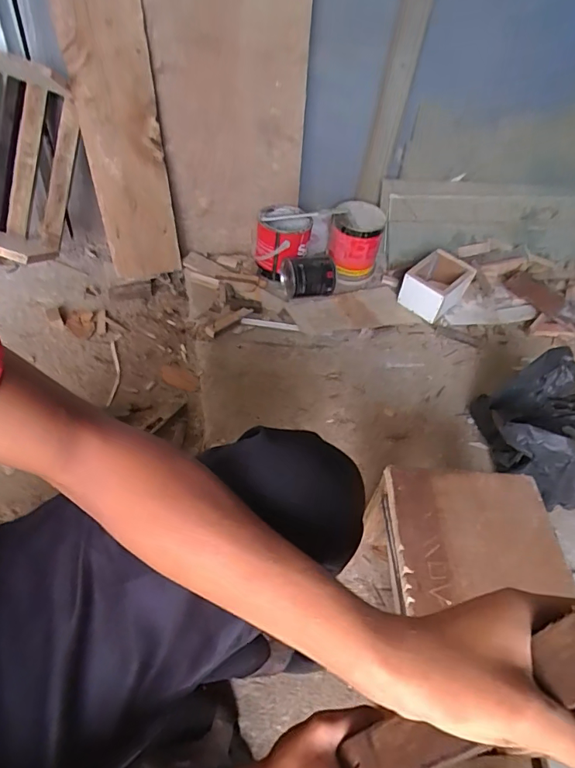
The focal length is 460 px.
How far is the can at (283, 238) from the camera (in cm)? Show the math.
Opposite edges: (279, 206), (279, 280)
Physical span ≈ 21.2 cm
Span in the image = 280 - 206 = 74 px
Distance = focal length * physical span / span in the image = 460 * 21.2 / 74 = 131.8 cm
